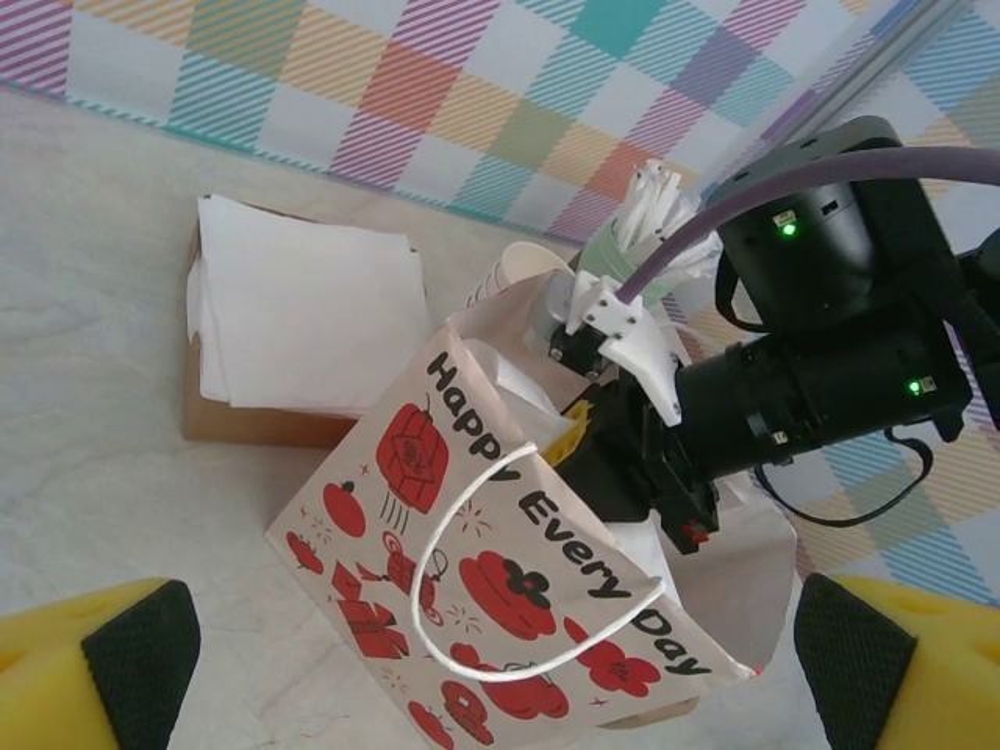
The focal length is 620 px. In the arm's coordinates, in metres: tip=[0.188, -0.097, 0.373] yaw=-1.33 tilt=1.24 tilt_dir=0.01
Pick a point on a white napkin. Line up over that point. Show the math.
White napkin: at (307, 313)
Spot straight below the gripper: below the picture
Gap right in the picture ~ 0.011 m
Gap up in the picture ~ 0.334 m
Picture right, in the arm's axes = (cos(yaw), sin(yaw)) = (cos(-1.33), sin(-1.33)) = (0.238, -0.971)
Picture up, in the arm's axes = (-sin(yaw), cos(yaw)) = (0.971, 0.238)
Move = gap right * picture right + gap up * picture up = 0.011 * (0.238, -0.971) + 0.334 * (0.971, 0.238) = (0.327, 0.069) m
Target = tip + move = (0.188, -0.097) + (0.327, 0.069) = (0.515, -0.028) m
Distance to move = sqrt(0.327**2 + 0.069**2) = 0.334 m
Lined up already (within 0.02 m)? 0.334 >= 0.02, so no
